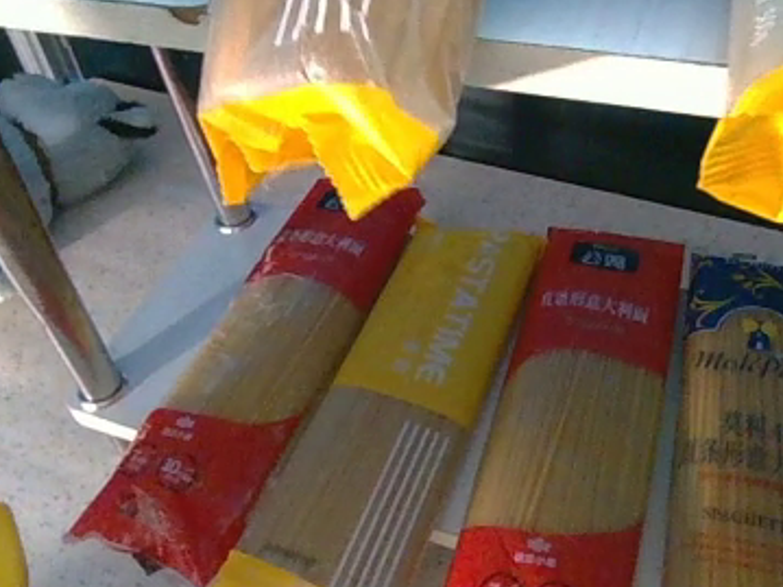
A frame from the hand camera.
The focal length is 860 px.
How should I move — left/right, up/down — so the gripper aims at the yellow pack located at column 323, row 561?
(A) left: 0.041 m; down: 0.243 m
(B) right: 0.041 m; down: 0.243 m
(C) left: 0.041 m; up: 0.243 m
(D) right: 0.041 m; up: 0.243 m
(A) left: 0.041 m; down: 0.243 m
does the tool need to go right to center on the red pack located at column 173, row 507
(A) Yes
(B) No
(B) No
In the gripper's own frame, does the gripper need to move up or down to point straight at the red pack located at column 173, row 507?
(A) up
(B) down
(B) down
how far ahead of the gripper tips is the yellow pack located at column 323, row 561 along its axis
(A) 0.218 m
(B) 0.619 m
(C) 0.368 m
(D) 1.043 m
(A) 0.218 m
